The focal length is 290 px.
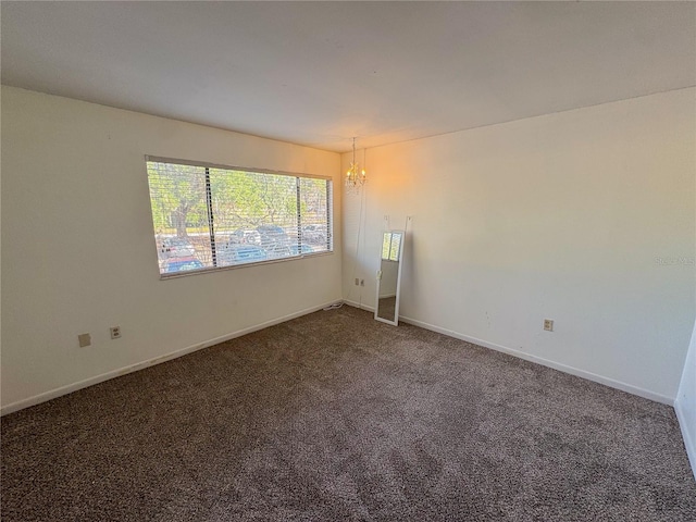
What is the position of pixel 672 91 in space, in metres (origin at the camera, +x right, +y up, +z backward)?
(2.28, 1.19, -2.07)

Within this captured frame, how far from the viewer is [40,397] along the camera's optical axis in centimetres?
230

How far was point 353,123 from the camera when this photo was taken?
111 inches

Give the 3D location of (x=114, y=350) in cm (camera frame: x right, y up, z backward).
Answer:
(-210, -81, -264)

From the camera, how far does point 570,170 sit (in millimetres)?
2521

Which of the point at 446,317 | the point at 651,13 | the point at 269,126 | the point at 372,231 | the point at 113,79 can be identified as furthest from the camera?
the point at 372,231

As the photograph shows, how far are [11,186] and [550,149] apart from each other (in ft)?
13.9

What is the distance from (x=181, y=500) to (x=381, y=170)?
3.66m

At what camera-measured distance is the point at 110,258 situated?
2.55 meters

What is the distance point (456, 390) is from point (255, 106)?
286cm

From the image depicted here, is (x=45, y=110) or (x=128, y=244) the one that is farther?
(x=128, y=244)

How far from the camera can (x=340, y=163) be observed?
14.5 feet

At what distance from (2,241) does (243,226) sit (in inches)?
72.5

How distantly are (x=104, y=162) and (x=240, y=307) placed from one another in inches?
74.4

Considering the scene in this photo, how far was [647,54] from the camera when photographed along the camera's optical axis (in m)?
1.59

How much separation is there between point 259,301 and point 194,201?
1.39 m

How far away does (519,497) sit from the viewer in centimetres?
154

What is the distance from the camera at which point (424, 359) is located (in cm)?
298

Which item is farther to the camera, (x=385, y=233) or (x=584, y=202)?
(x=385, y=233)

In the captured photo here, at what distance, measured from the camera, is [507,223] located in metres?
2.95

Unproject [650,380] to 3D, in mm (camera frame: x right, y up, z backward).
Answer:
(2410, -947, -2338)

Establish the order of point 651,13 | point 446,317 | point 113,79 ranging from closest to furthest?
point 651,13
point 113,79
point 446,317

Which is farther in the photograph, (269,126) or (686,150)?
(269,126)
